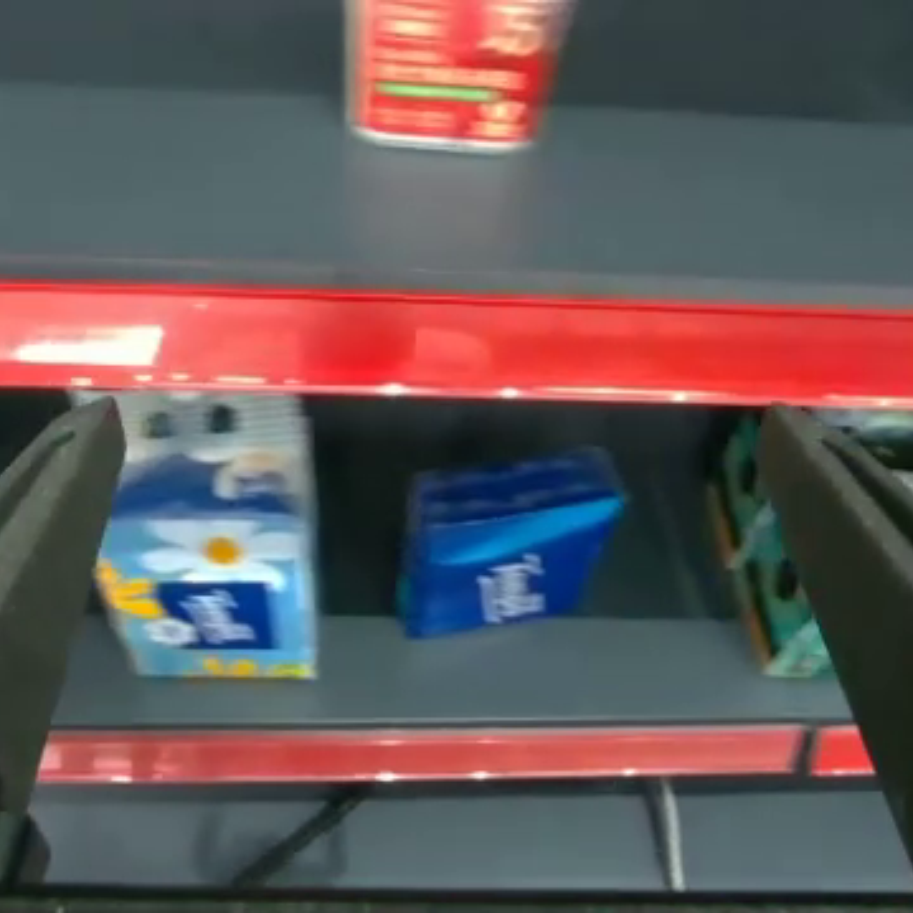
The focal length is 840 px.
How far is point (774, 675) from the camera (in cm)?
64.8
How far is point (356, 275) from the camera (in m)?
0.311
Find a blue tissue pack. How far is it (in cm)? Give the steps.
Pixel: (508, 521)
Opposite edges: (405, 558), (608, 528)
Span in pixels = √((608 - 405)² + (558 - 528)²) = 205 px
Real span ≈ 14.6 cm
Distance = focal length × real span / span in pixels = 840 × 14.6 / 205 = 59.8 cm
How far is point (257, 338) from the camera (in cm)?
30.4
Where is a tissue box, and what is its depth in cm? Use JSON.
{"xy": [204, 571], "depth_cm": 52.1}
